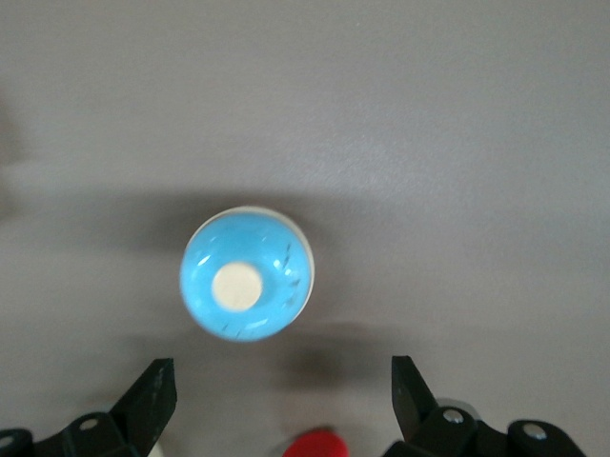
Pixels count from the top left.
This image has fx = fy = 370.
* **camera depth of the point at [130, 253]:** 19 centimeters
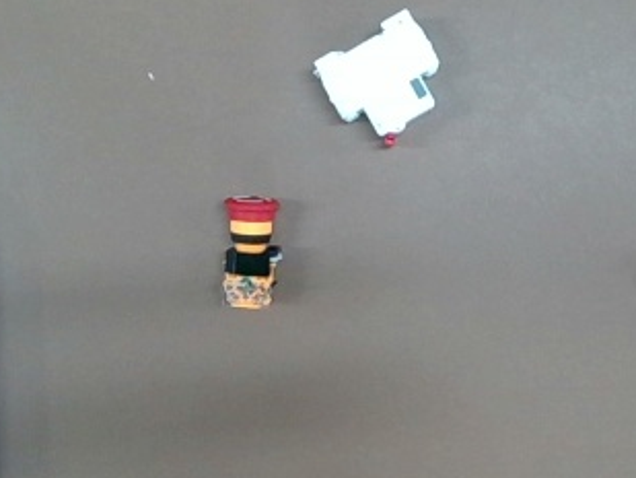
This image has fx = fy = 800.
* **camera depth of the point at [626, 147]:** 56 centimeters
